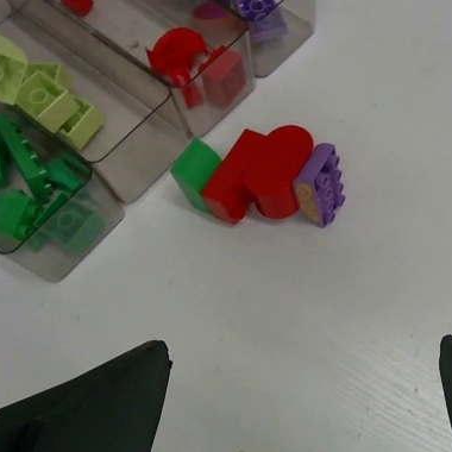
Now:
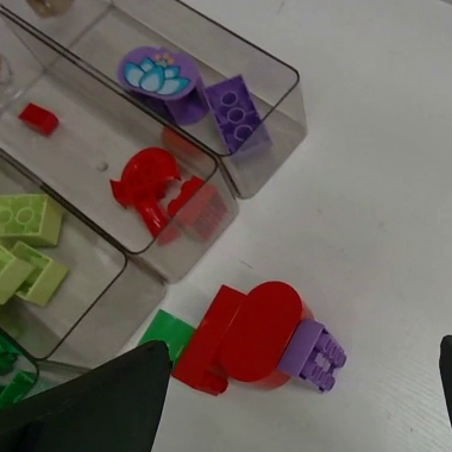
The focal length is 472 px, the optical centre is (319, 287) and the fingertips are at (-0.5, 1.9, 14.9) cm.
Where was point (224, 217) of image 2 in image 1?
[243, 88]
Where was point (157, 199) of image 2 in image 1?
[187, 68]
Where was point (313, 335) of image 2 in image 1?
[324, 154]
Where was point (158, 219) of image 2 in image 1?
[187, 81]
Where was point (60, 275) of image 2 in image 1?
[95, 125]
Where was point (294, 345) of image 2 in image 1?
[307, 168]
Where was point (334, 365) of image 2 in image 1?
[336, 203]
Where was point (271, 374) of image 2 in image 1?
[287, 191]
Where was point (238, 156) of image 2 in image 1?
[256, 38]
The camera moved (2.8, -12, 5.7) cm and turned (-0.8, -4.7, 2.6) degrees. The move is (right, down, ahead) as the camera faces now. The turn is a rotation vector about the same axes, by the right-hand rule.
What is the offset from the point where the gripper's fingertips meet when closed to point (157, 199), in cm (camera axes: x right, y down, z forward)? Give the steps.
Match in image 1: (187, 68)
Lens distortion: small
Corrected for the turn = (187, 68) rotated by (0.8, 4.7, -2.6) degrees = (217, 70)
Shift in y = 70 - 199 = -129 px
Pixels from centre = 70 - 287 = -217 px
Depth = (focal length * move down - pixels from centre * move ahead) / shift = (472 * (-12) - (-217) * 5.7) / (-129) = (-5664 - (-1236.9)) / (-129) = -4427.1 / (-129) = 34.3 cm
Right of the camera: about -11.9 cm
Down from the camera: about -6.5 cm
Offset = (right, down, depth) - fingertips = (-11.9, -6.5, 34.3) - (-0.5, 1.9, 14.9) = (-11.4, -8.4, 19.4) cm
Would closing now pinch that exact spot? no
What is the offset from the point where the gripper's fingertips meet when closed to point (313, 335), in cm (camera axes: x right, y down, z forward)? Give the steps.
Match in image 1: (324, 154)
Lens distortion: small
Corrected for the turn = (324, 154) rotated by (0.8, 4.7, -2.6) degrees = (357, 145)
Shift in y = 145 - 335 = -190 px
Pixels from centre = 145 - 287 = -142 px
Depth = (focal length * move down - pixels from centre * move ahead) / shift = (472 * (-12) - (-142) * 5.7) / (-190) = (-5664 - (-809.4)) / (-190) = -4854.6 / (-190) = 25.6 cm
Right of the camera = (x - centre x) * depth / focal length = (313 - 319) * 25.6 / 472 = -0.3 cm
Down from the camera = (y - centre y) * depth / focal length = (335 - 287) * 25.6 / 472 = 2.6 cm
Offset = (right, down, depth) - fingertips = (-0.3, 2.6, 25.6) - (-0.5, 1.9, 14.9) = (0.2, 0.7, 10.7) cm
Would closing now pinch that exact spot? no
